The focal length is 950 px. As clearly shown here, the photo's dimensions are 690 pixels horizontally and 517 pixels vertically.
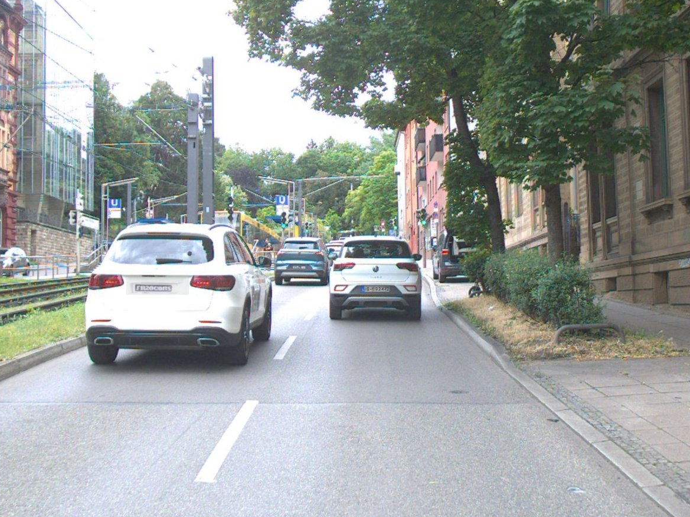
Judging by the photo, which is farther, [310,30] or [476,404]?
[310,30]

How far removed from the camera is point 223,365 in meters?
10.7

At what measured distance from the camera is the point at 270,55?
20475 mm

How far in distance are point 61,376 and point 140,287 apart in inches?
50.4

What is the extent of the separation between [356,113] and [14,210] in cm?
4930

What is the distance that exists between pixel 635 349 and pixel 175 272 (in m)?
5.53

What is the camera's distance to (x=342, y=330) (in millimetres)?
15933

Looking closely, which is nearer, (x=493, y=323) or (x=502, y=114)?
(x=502, y=114)

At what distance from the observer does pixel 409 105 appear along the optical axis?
2206 centimetres

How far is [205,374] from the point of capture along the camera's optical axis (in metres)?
10.8

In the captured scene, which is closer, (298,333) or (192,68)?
(298,333)

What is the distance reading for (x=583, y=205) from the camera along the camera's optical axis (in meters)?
23.4

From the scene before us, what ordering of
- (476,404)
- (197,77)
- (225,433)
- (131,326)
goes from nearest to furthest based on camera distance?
(225,433), (476,404), (131,326), (197,77)

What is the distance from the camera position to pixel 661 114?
710 inches

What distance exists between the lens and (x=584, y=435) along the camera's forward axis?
7.56 metres

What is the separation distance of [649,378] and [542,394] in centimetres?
123

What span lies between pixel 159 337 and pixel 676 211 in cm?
1033

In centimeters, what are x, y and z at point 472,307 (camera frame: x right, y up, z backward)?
(241, -89, -1800)

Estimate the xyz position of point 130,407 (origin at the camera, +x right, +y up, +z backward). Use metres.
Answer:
(-1.98, -1.31, -8.91)

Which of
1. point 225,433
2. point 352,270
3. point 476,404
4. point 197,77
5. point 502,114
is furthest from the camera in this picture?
point 197,77

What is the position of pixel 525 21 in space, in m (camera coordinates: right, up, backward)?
(2.06, 2.57, -10.73)

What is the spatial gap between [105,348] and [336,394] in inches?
99.4

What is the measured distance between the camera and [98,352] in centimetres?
1051
